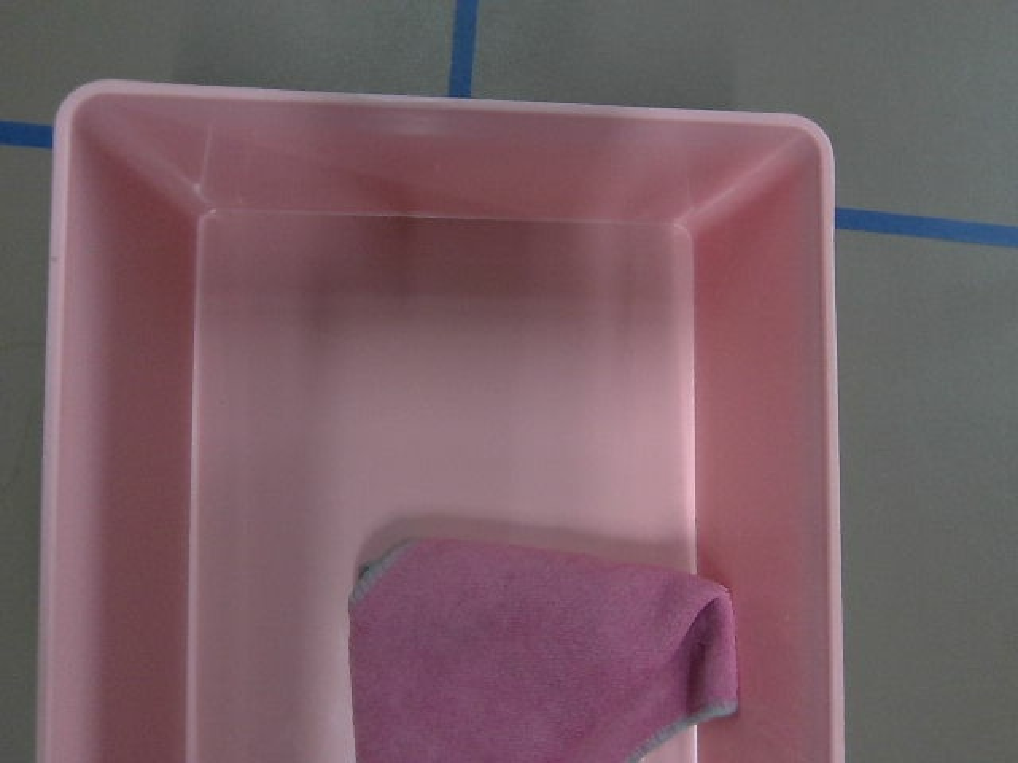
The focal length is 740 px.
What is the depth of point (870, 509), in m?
0.350
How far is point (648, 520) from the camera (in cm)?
33.7
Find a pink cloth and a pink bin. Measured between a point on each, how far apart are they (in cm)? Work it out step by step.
Pink cloth: at (535, 650), depth ≈ 30.7 cm
Pink bin: at (121, 399), depth ≈ 25.5 cm
Gap across the image ≈ 18.0 cm
Depth gap = 30.7 - 25.5 = 5.2 cm
Straight-line distance = √(gap across the image² + depth gap²) = √(18.0² + 5.2²) = 18.7 cm
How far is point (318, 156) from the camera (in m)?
0.270
